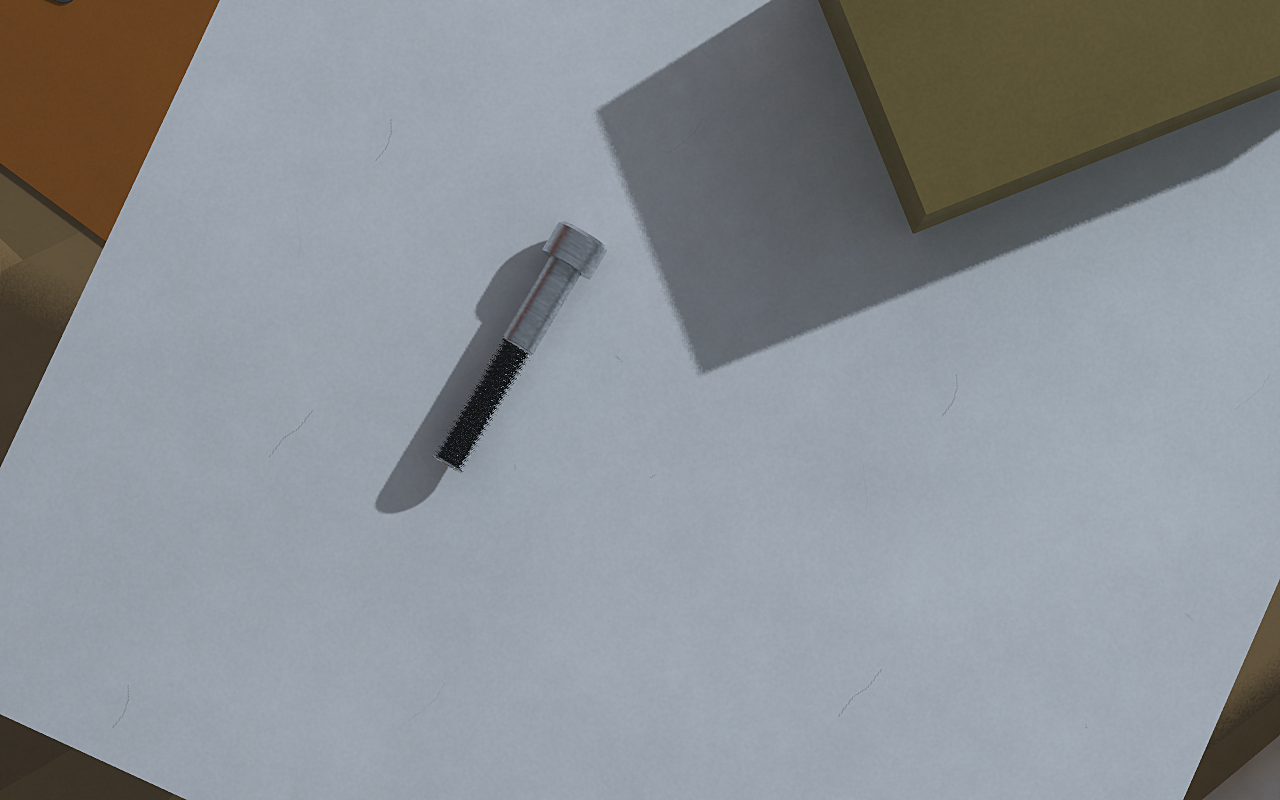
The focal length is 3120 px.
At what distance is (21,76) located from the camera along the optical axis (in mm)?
744

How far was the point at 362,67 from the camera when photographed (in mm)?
517

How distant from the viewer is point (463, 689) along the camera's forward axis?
50.9cm

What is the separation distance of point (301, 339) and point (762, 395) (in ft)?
0.251

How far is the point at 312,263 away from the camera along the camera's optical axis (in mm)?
514

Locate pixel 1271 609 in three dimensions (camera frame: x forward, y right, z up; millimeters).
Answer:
(737, 149, -49)

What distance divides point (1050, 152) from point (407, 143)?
10.6 cm

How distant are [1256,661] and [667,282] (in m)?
0.275

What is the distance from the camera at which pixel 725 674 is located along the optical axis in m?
0.509

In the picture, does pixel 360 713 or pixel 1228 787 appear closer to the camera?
pixel 360 713

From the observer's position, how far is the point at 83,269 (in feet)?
2.436

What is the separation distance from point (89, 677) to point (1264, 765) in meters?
0.313

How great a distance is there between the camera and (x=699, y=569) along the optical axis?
51.1cm

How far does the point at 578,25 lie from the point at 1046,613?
124 millimetres

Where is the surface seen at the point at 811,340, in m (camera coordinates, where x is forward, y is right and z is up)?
(0.513, 0.028, 0.010)

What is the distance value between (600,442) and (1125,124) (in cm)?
9.9

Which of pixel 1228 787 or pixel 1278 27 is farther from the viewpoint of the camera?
pixel 1228 787

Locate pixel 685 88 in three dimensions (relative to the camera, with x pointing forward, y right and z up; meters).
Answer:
(0.517, 0.008, 0.052)

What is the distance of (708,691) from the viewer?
0.509 m

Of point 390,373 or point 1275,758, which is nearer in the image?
point 390,373

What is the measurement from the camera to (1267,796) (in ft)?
2.229
